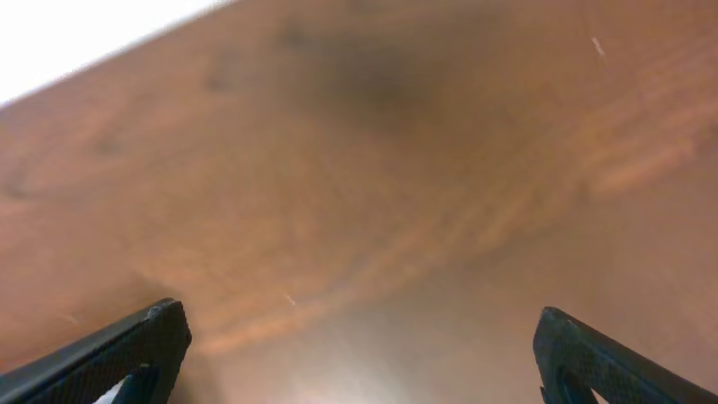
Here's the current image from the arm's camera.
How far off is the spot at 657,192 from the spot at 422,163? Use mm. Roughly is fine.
204 millimetres.
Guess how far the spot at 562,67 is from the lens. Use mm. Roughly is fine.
341 millimetres.
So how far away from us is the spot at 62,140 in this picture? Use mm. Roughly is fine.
379 millimetres.
